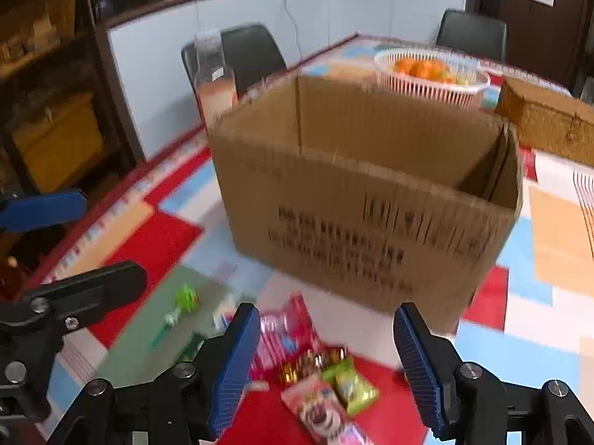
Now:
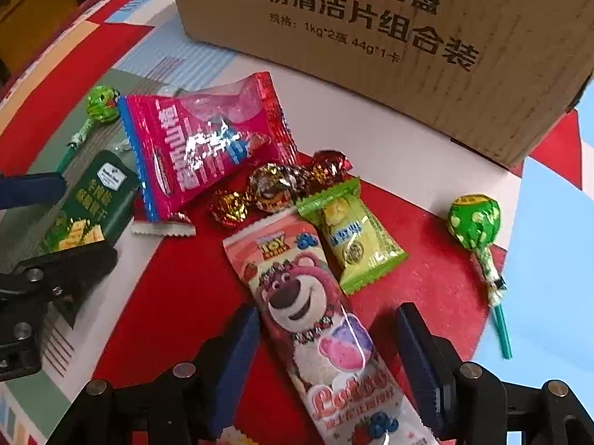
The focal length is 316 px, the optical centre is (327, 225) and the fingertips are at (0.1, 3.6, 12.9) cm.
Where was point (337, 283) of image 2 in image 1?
[345, 411]
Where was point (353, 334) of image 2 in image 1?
[355, 432]
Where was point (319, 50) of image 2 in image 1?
[329, 279]
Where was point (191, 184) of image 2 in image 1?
[268, 366]
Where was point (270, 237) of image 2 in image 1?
[308, 391]
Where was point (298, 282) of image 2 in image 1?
[325, 412]
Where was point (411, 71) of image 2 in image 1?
[381, 294]
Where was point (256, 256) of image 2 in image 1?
[301, 401]
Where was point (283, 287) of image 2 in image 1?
[318, 414]
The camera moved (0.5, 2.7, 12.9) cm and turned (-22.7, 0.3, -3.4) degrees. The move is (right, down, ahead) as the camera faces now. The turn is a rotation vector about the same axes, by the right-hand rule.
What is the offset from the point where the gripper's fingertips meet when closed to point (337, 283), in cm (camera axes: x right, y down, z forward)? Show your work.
Match in image 1: (345, 411)
Lens distortion: too large to triangulate
Estimated depth ≈ 12.1 cm
Right of the camera = (x − centre x) × depth / focal length = (337 − 327) × 12.1 / 316 = 0.4 cm
Down from the camera = (y − centre y) × depth / focal length = (283 − 225) × 12.1 / 316 = 2.2 cm
From the fingertips = (right, down, depth) − fingertips = (0.4, 2.2, 12.1) − (0.1, 3.6, 12.9) = (0.3, -1.4, -0.8) cm
Would closing now pinch that exact spot? maybe
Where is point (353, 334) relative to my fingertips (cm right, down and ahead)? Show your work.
Match in image 1: (355, 432)
Lens distortion: too large to triangulate
Estimated depth ≈ 11.1 cm
Right of the camera ≈ 1.0 cm
Down from the camera ≈ 4.0 cm
From the fingertips = (right, down, depth) − fingertips = (1.0, 4.0, 11.1) − (0.1, 3.6, 12.9) = (0.9, 0.4, -1.8) cm
Would closing now pinch that exact spot? yes
